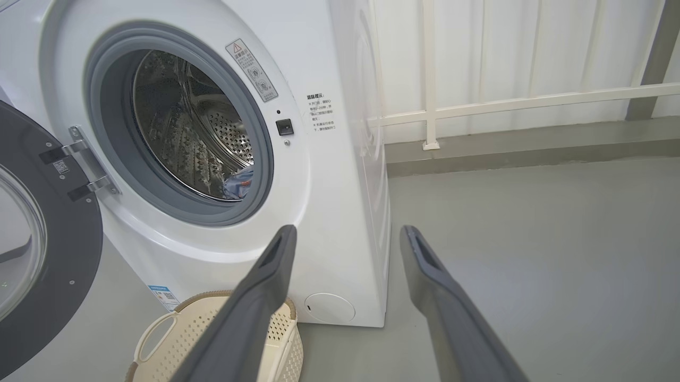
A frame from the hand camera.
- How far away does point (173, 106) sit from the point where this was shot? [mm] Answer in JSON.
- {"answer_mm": 609}
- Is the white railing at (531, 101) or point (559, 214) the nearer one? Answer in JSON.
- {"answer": "point (559, 214)"}
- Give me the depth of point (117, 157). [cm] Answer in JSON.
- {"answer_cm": 42.8}
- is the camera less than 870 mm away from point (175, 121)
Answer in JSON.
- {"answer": true}
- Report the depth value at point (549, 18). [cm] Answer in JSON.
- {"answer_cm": 82.7}
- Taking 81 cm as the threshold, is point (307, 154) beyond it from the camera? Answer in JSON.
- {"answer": false}
